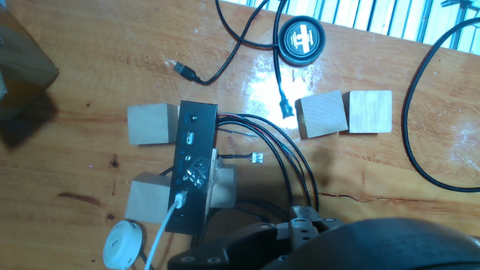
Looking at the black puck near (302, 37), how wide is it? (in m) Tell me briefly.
The true width of the black puck near (302, 37) is 0.06 m.

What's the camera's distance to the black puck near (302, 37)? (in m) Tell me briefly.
Relative to the camera, the black puck near (302, 37) sits at a depth of 0.43 m.

